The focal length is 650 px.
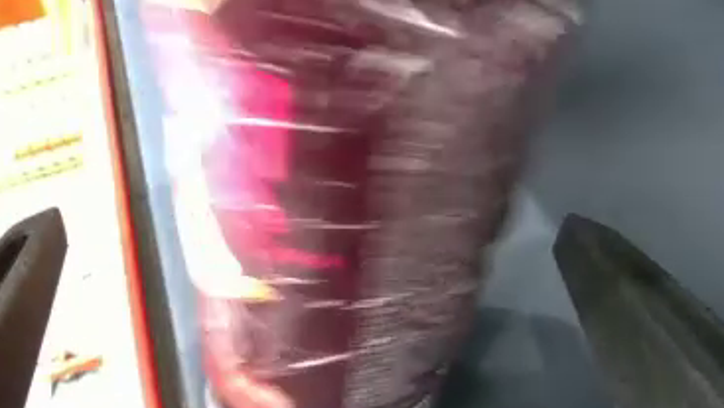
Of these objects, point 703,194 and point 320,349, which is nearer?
point 320,349

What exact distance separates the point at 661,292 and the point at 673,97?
247 millimetres

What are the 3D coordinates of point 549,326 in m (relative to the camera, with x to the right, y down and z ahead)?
(0.063, 0.042, 0.228)

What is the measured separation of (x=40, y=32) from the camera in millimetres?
648

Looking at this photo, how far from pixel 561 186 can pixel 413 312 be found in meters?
0.18

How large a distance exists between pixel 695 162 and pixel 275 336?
236 millimetres

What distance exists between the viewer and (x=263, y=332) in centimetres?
11.6

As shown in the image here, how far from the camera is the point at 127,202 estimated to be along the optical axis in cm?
24.3

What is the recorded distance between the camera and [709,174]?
286mm

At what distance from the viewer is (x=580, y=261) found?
0.12 metres

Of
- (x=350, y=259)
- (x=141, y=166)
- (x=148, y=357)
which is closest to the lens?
(x=350, y=259)

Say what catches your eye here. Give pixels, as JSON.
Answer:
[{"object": "upright can", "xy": [371, 194]}]

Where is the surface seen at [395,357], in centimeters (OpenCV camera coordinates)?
(0.6, 2.9, 12.1)

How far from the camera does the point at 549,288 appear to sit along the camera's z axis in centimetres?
24.0

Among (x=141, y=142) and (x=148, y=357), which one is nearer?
(x=148, y=357)

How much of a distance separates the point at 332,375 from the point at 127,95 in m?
0.21

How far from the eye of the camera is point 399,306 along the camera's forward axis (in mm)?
109

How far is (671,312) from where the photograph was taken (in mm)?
99
